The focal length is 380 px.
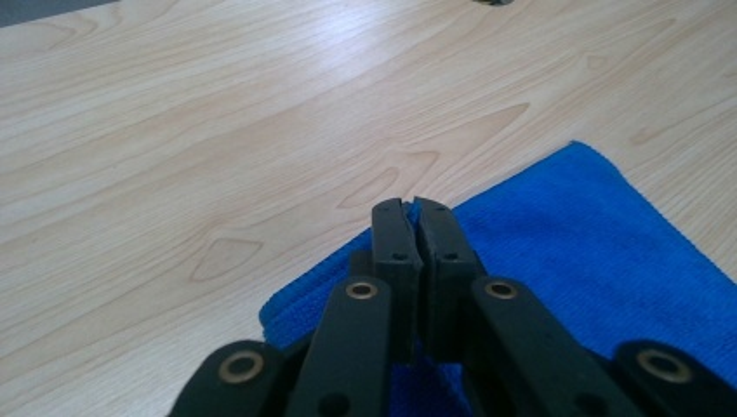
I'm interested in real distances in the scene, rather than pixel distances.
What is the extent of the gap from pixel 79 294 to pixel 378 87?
171 millimetres

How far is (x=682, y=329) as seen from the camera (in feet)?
0.527

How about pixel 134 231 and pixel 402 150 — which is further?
pixel 402 150

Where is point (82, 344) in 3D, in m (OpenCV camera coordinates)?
(-0.104, 0.049, 0.135)

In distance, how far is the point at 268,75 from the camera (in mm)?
210

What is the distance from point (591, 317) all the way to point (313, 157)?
0.145 meters

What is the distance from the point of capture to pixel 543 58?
0.247 m

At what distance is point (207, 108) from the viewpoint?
0.636ft

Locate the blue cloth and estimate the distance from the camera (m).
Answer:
[591, 252], 0.175 m

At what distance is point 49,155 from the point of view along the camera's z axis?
17.1 cm

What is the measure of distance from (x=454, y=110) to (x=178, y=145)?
146 mm

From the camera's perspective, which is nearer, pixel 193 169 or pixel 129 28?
pixel 193 169

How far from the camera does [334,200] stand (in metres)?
0.176

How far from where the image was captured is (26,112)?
0.181 metres

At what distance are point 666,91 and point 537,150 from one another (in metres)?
0.118

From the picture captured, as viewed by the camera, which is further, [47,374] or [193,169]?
[193,169]

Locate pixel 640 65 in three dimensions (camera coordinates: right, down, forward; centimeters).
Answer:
(18.5, -9.8, 25.6)

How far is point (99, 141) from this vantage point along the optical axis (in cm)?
17.7
